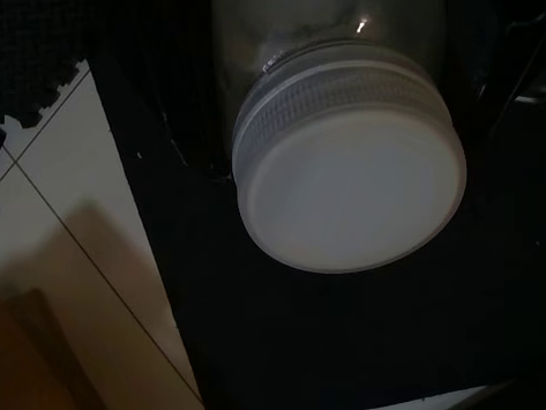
what is distance of the white screw lid at pixel (345, 178) to the camera
Reply in plain English.
=> The distance between the lens and the white screw lid at pixel (345, 178) is 0.066 m.
Could you estimate how far the spot at (79, 382) is from the camera? Reply in plain English.
=> The distance between the lens and the spot at (79, 382) is 0.841 m.
From the camera's point of view, is the spot at (97, 372) more than 0.44 m away?
=> Yes.
Along the viewing direction, how far away is the spot at (102, 306)? Reply in plain English.
=> From the lens, the spot at (102, 306) is about 0.836 m away.
Of the spot at (154, 267) and the spot at (444, 401), which is a longer way from the camera? Reply in plain English.
=> Between the spot at (154, 267) and the spot at (444, 401), the greater distance from the camera belongs to the spot at (154, 267).
